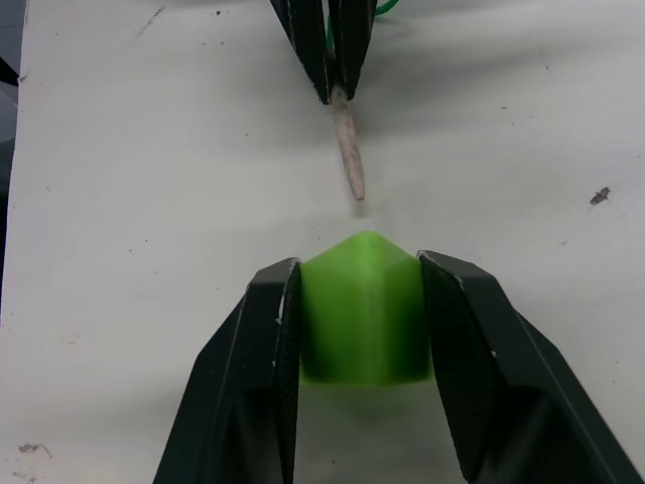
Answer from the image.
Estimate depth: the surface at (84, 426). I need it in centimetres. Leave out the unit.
9.1
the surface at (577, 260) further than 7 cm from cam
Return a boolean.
True
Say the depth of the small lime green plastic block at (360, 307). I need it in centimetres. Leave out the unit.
8.0
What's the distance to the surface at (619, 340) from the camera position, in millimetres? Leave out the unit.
94
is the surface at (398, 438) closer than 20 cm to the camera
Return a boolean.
True
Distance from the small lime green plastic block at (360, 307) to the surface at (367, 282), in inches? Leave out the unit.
0.2
